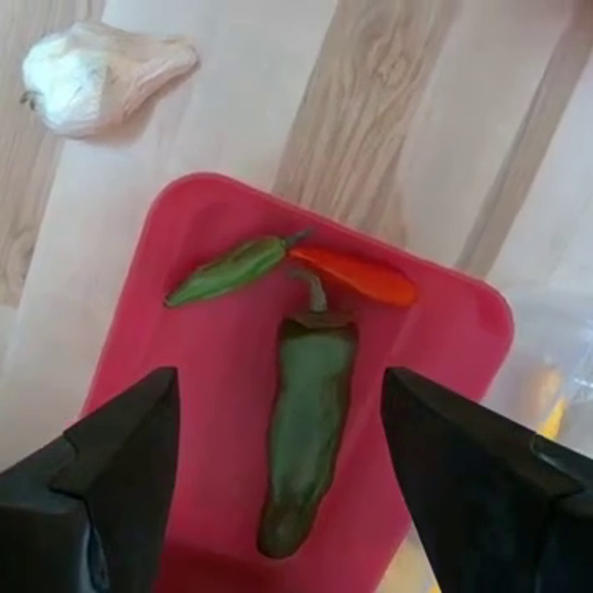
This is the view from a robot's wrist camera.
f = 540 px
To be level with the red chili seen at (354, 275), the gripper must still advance 0.119 m.
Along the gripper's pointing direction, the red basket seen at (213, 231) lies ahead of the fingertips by 0.130 m.
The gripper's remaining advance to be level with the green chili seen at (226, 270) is 0.117 m.
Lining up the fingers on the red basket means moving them 0.019 m to the left and 0.005 m up.
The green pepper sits 0.217 m from the camera.
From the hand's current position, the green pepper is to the right.
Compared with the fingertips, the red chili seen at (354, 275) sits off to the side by 0.041 m to the right.
